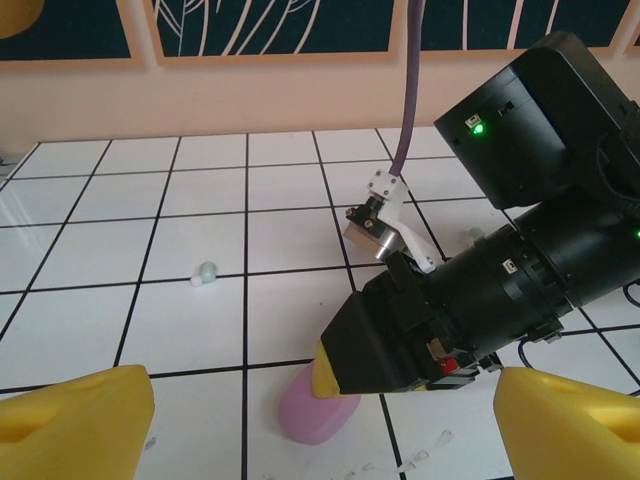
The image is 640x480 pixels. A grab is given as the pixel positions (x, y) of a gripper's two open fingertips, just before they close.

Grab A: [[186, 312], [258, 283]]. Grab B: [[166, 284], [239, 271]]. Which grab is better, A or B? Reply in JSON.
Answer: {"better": "B", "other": "misses"}

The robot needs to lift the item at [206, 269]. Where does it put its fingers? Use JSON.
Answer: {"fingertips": [[186, 296], [219, 257]]}

